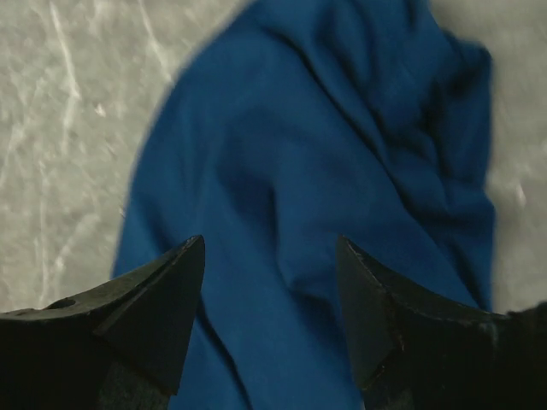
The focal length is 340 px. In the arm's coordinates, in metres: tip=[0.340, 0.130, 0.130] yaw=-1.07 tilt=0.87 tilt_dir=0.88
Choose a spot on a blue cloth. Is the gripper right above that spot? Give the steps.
Blue cloth: at (329, 119)
Going straight down, the gripper lands at: (318, 223)
Error right in the image ≈ 0.006 m
Error up in the image ≈ 0.065 m
Image right, in the arm's axes = (cos(yaw), sin(yaw)) = (cos(-1.07), sin(-1.07)) = (0.480, -0.877)
Image up, in the arm's axes = (-sin(yaw), cos(yaw)) = (0.877, 0.480)
Move = error right · image right + error up · image up = 0.006 · (0.480, -0.877) + 0.065 · (0.877, 0.480) = (0.060, 0.026) m
Target = tip + move = (0.340, 0.130) + (0.060, 0.026) = (0.400, 0.156) m
Distance to move = √(0.060² + 0.026²) = 0.065 m
Lined up (within 0.02 m)? 0.065 ≥ 0.02, so no
